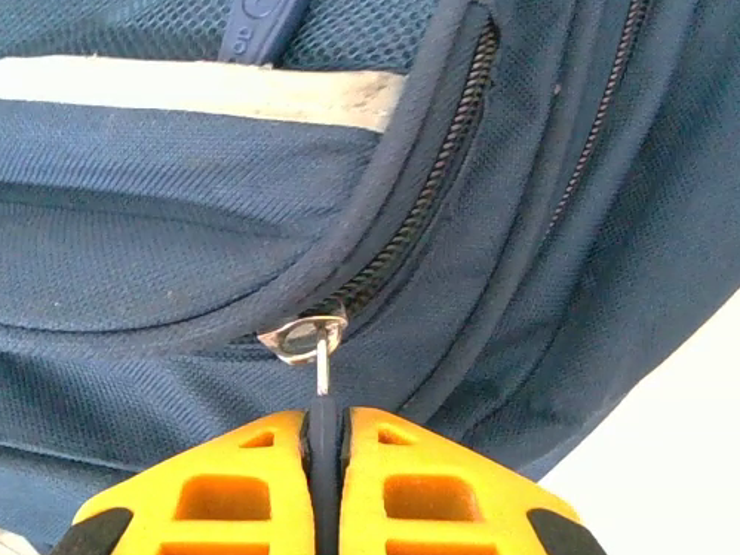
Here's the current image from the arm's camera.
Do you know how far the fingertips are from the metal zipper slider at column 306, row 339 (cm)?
1.7 cm
